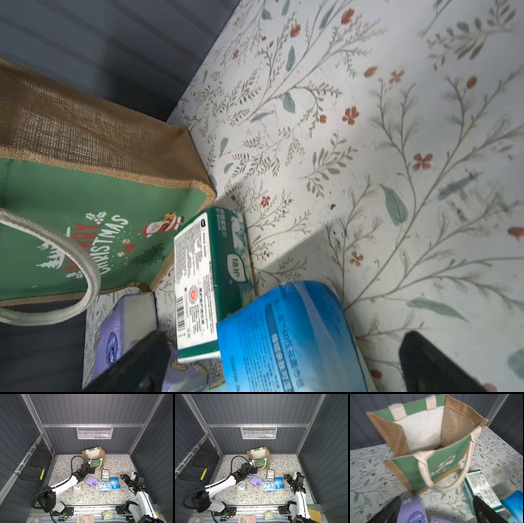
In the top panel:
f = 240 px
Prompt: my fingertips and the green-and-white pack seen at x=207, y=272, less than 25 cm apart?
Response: Yes

